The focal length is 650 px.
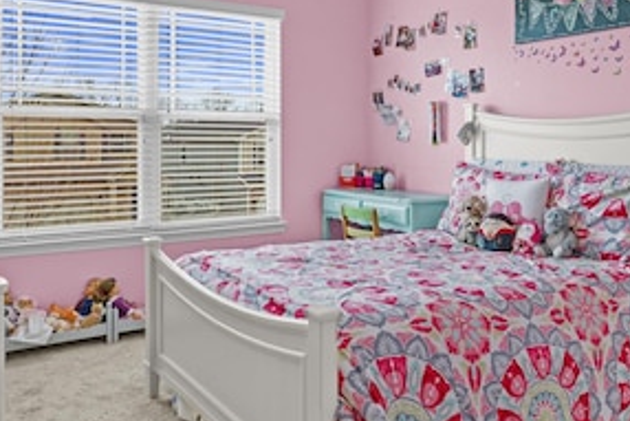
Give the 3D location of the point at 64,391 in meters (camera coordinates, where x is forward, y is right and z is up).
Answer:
(3.13, -1.15, -0.82)

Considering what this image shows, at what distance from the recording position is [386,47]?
15.4ft

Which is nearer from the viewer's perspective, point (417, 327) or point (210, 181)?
point (417, 327)

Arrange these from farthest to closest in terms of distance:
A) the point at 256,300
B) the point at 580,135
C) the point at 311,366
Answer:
the point at 580,135
the point at 256,300
the point at 311,366

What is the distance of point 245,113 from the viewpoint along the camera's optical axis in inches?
175

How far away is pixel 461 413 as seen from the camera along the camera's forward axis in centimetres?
204

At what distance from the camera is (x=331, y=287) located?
2286mm

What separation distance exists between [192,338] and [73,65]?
2.05 metres

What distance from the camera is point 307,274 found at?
8.19ft

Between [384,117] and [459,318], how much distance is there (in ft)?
9.40

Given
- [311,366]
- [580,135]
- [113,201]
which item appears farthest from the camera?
[113,201]

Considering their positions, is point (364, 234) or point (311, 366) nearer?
point (311, 366)

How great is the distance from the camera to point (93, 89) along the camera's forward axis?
3.88m

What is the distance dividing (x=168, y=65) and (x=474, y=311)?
2737 millimetres

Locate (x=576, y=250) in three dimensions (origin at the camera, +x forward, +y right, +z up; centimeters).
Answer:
(284, 114, -16)

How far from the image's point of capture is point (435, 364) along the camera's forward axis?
6.57 feet

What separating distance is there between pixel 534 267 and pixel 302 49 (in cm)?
260

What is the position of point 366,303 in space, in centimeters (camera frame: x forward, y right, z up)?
(205, 16, -28)

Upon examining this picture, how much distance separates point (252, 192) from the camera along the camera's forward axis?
14.9 ft

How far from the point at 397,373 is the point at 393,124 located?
3001mm

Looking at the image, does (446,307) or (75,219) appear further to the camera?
(75,219)

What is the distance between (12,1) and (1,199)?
1.11 metres

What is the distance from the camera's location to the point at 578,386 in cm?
232
